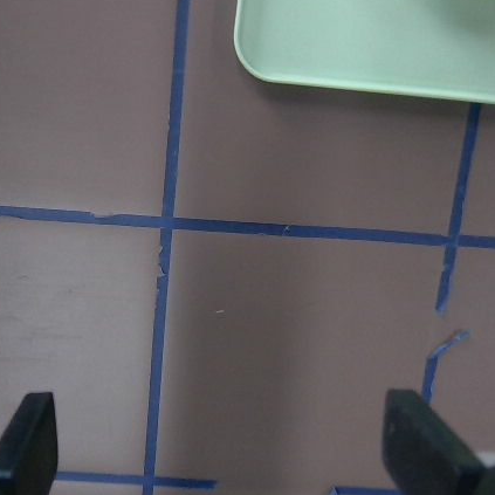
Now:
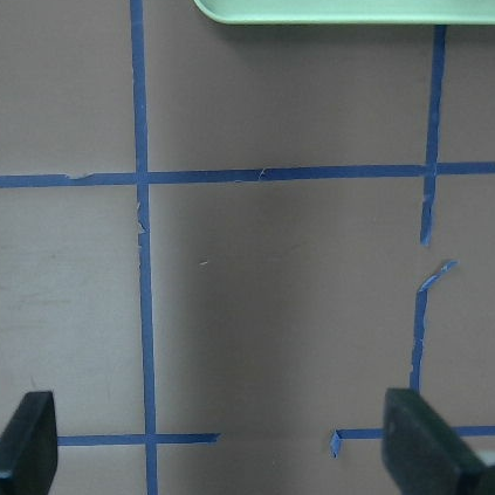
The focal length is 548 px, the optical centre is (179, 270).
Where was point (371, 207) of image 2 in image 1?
[390, 272]
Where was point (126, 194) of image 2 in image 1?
[149, 237]
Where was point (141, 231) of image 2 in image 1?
[160, 274]
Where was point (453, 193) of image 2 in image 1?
[472, 265]
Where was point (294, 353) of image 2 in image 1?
[300, 409]
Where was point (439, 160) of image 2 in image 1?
[461, 232]
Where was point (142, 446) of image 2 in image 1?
[138, 487]
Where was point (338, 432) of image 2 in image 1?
[337, 489]
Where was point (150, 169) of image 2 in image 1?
[176, 214]
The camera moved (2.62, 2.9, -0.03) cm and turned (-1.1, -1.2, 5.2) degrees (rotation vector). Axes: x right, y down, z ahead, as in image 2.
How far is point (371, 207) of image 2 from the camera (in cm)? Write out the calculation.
Match in image 1: (390, 272)
Lens distortion: small
With the camera's turn undone = (390, 272) rotated by (1.1, 1.2, -5.2) degrees = (402, 242)
Shift in y = 242 - 207 = 35 px
Pixels from centre = 242 - 270 = -28 px
Depth = (focal length * move down - pixels from centre * move ahead) / shift = (548 * 2.9 - (-28) * (-0.03)) / 35 = (1589.2 - 0.84) / 35 = 1588.36 / 35 = 45.4 cm
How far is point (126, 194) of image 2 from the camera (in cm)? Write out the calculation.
Match in image 1: (149, 237)
Lens distortion: small
With the camera's turn undone = (149, 237) rotated by (1.1, 1.2, -5.2) degrees = (157, 229)
Shift in y = 229 - 194 = 35 px
Pixels from centre = 229 - 270 = -41 px
Depth = (focal length * move down - pixels from centre * move ahead) / shift = (548 * 2.9 - (-41) * (-0.03)) / 35 = (1589.2 - 1.23) / 35 = 1587.97 / 35 = 45.4 cm
